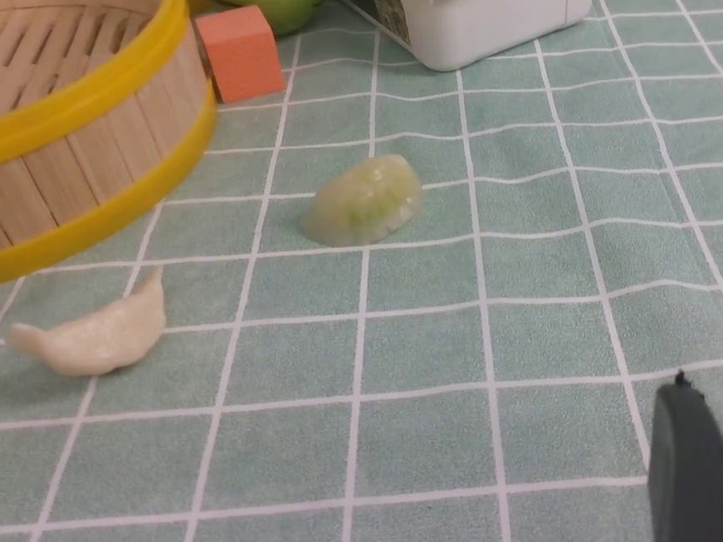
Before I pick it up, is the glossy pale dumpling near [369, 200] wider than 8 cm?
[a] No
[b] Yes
a
